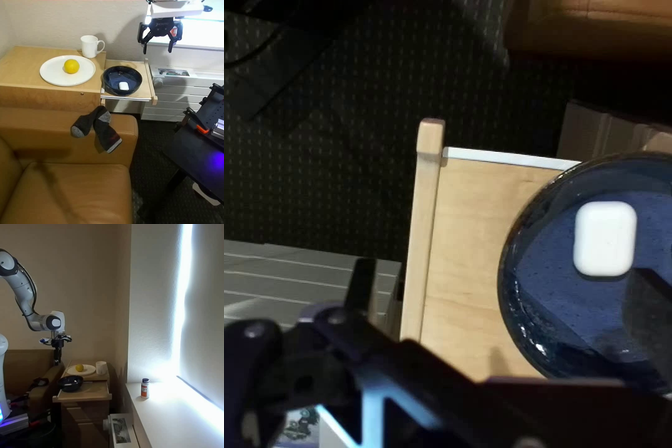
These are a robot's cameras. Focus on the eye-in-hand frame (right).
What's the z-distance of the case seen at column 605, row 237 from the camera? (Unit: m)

Depth: 0.357 m.

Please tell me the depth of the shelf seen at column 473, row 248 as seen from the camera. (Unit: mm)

Looks like 397 mm.

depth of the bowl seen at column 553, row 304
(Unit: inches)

Looks like 15.3 in.

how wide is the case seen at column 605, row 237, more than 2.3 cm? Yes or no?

yes

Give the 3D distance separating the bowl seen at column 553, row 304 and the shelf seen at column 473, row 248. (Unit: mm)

About 83 mm apart.

